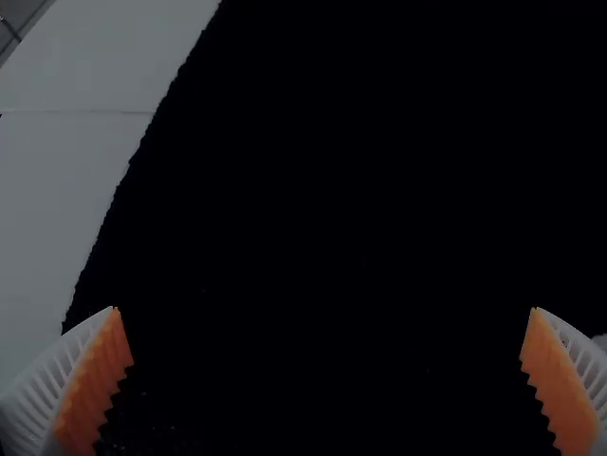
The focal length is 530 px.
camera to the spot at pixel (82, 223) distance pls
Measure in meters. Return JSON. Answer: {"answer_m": 0.261}
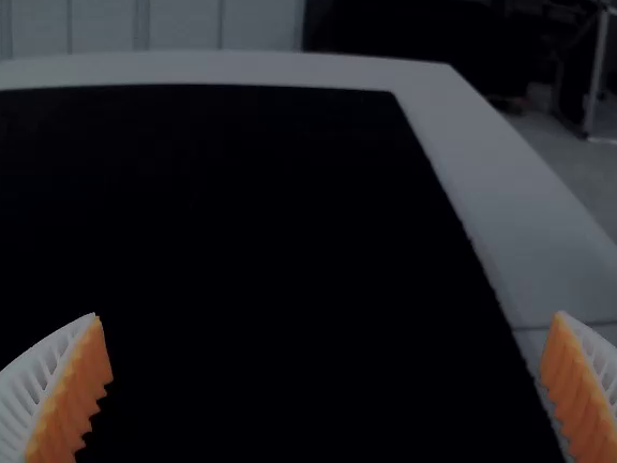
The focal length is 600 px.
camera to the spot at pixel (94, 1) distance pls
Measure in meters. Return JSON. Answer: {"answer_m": 3.210}
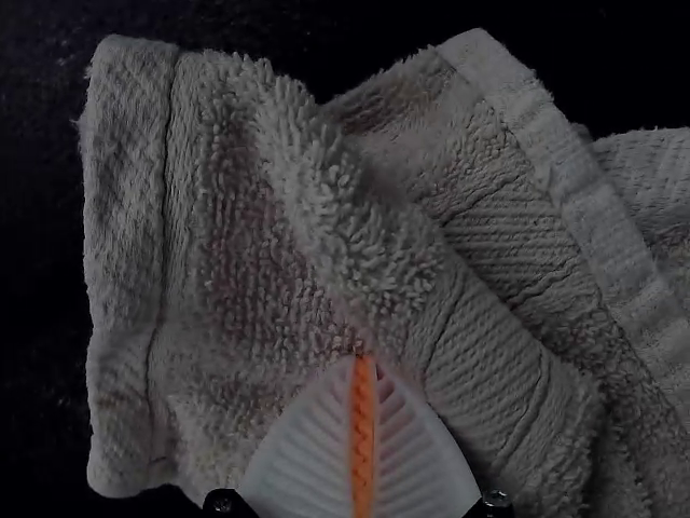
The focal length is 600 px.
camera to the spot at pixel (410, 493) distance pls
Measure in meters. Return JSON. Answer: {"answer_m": 0.104}
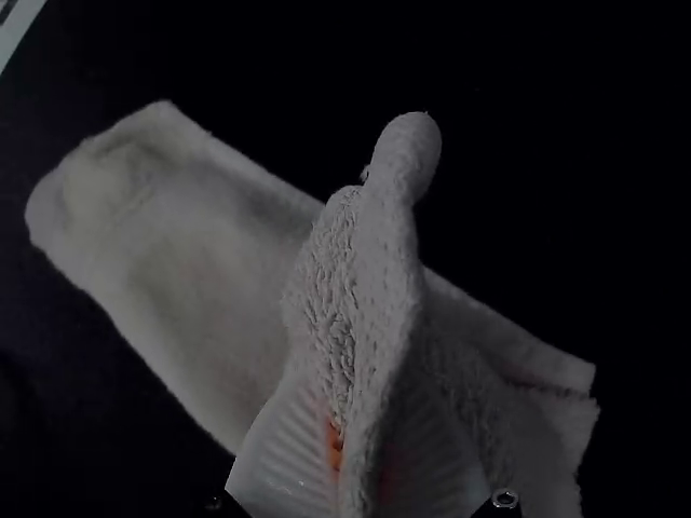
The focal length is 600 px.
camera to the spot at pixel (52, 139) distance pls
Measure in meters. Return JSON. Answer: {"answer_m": 0.365}
